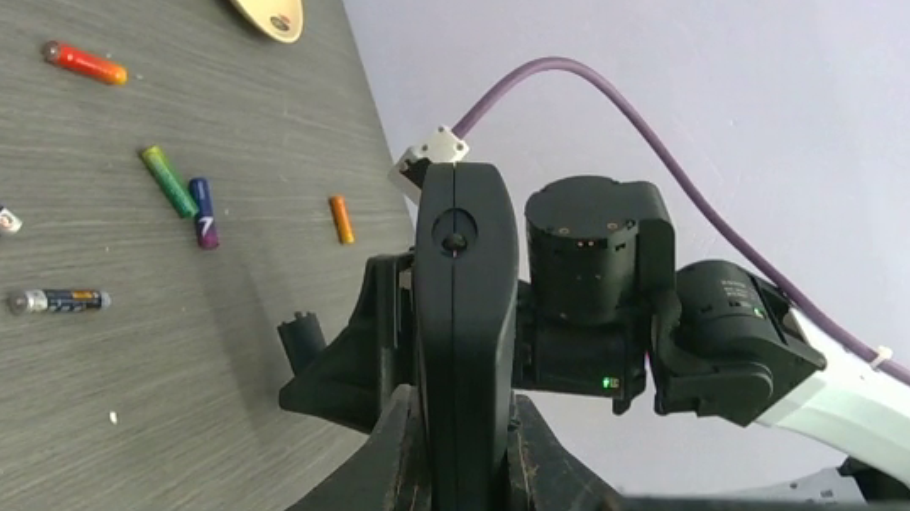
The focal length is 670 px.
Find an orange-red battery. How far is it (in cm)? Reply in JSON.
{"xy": [61, 54], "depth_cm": 31.6}
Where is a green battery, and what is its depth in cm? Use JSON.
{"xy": [154, 158], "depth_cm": 36.2}
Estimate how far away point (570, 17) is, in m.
0.760
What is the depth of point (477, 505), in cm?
10.9
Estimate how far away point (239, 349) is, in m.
0.398
